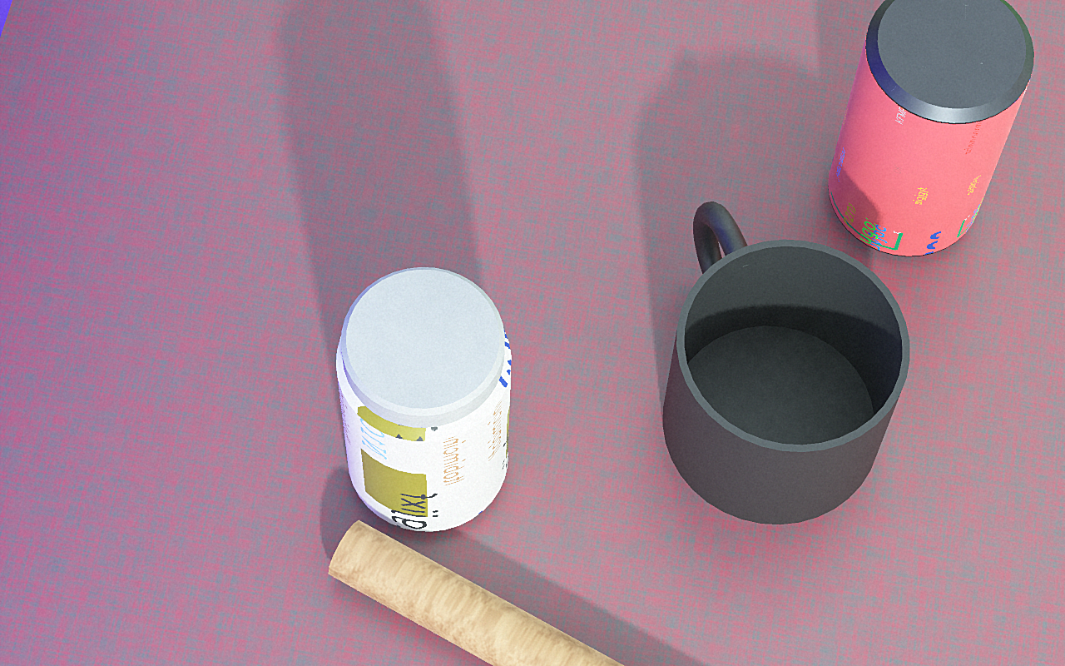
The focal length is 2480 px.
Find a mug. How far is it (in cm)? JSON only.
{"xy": [780, 374], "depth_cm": 103.6}
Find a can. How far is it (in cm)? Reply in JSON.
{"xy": [928, 121], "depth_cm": 96.0}
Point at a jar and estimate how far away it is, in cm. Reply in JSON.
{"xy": [425, 398], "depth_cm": 90.2}
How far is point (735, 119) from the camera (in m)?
1.09
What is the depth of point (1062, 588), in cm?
100.3
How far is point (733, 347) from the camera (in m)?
1.04
